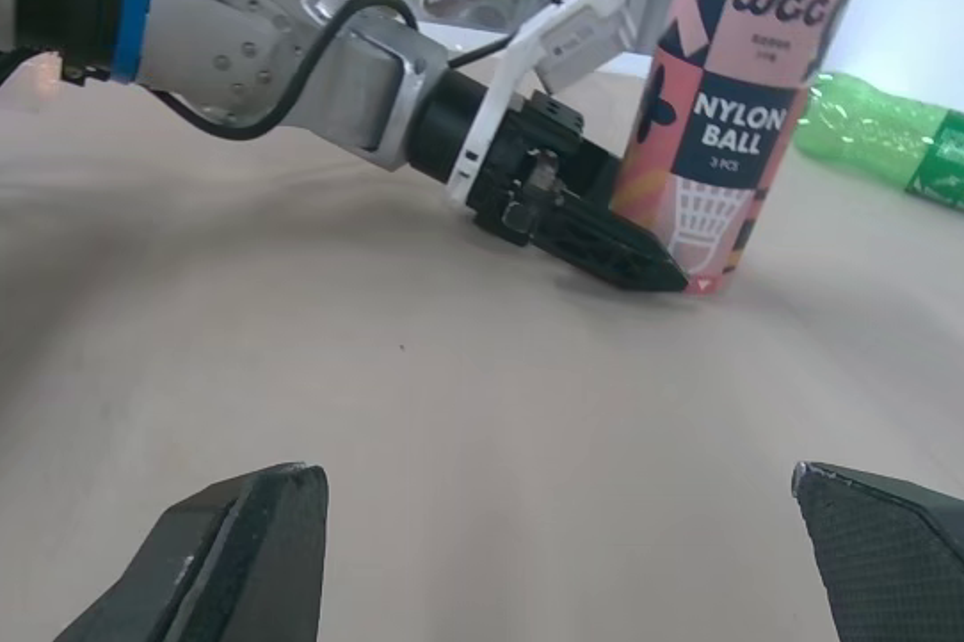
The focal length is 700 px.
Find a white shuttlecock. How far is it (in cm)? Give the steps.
Location: (705, 208)
Edges: (701, 267), (715, 186)
Apparent size = √((715 - 701)² + (267 - 186)²) = 82 px
Real size ≈ 3.6 cm
Distance from the camera = focal length · real size / apparent size = 700 · 3.6 / 82 = 30.7 cm
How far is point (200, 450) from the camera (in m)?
0.204
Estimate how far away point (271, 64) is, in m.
0.282
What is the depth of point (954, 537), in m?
0.070
